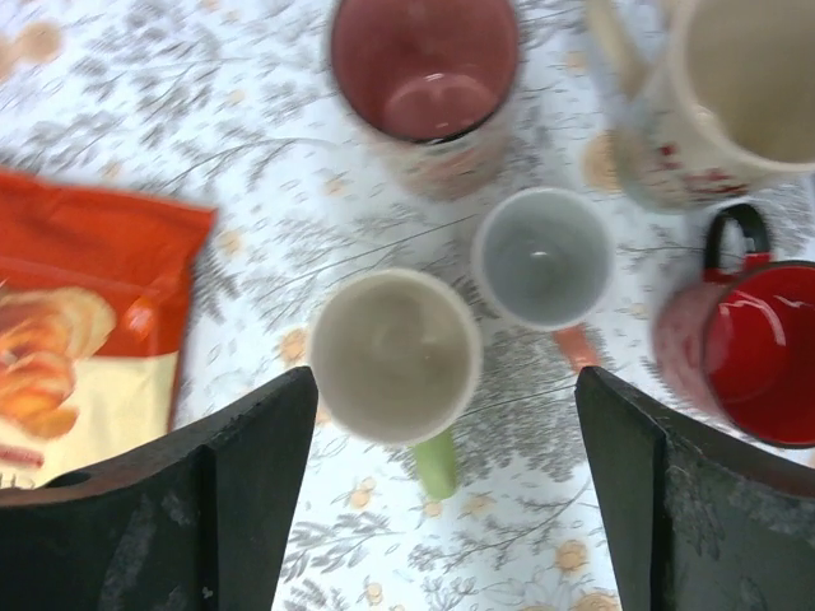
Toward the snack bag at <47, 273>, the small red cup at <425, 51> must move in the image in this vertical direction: down.
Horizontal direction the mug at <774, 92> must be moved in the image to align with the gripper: left.
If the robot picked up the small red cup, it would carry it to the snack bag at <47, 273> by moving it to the left in the frame.
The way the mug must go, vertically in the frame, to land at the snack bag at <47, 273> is down.
